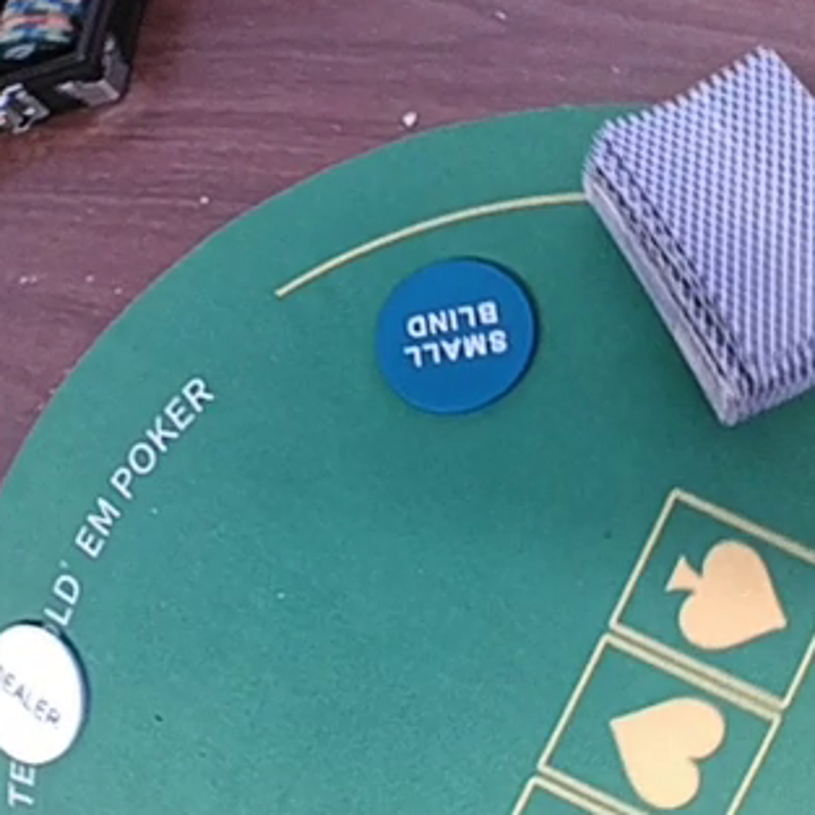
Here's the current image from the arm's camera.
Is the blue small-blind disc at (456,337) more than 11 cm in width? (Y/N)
N.

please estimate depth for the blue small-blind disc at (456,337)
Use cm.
The z-distance from the camera to the blue small-blind disc at (456,337) is 26 cm.

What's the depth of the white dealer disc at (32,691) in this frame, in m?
In this image, the depth of the white dealer disc at (32,691) is roughly 0.26 m.

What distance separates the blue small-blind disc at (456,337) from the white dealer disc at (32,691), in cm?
Going straight from the blue small-blind disc at (456,337) to the white dealer disc at (32,691) covers 19 cm.

